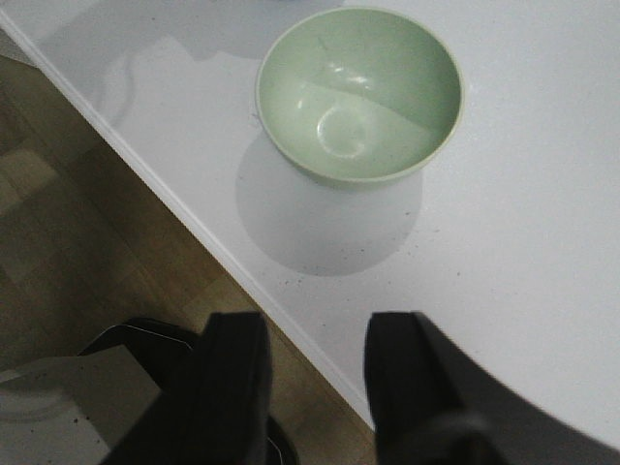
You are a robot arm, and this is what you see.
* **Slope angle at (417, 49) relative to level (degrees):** 67 degrees
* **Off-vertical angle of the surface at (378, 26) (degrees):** 15 degrees
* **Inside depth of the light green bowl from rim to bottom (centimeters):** 5.5 cm
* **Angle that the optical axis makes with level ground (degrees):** 70 degrees
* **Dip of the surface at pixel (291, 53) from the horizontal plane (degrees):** 69 degrees
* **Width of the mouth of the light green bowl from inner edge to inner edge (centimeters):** 12.3 cm
